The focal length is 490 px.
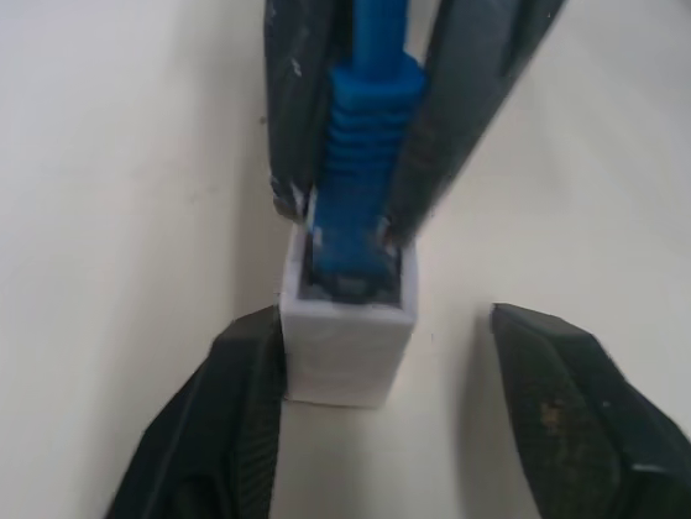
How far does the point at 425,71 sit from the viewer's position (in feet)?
0.182

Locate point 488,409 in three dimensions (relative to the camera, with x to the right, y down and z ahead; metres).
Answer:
(0.028, 0.029, 0.094)

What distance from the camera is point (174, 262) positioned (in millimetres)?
107

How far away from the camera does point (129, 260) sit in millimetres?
107

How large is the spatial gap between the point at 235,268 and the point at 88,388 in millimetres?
37

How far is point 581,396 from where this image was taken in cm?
6.4

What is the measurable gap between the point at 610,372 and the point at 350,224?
1.68 inches

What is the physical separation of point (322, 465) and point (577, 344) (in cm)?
4.9

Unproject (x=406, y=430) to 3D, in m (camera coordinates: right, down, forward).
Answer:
(0.011, 0.033, 0.091)

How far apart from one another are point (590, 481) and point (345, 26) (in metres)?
0.067

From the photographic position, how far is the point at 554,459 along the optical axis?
0.070 m

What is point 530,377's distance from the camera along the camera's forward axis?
7.9 centimetres

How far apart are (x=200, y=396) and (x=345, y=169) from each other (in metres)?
0.037

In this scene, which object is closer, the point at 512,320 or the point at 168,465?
the point at 168,465

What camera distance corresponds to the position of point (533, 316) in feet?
0.293

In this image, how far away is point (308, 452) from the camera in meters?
0.088

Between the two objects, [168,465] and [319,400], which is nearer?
[168,465]

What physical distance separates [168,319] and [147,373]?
1.2cm

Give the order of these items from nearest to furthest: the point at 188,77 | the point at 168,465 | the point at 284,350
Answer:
the point at 168,465 → the point at 284,350 → the point at 188,77

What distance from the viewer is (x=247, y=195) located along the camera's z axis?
11.6cm

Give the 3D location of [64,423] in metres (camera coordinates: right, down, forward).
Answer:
(-0.052, 0.031, 0.090)

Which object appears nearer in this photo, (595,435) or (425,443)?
(595,435)

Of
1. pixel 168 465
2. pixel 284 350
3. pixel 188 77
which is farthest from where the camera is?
pixel 188 77
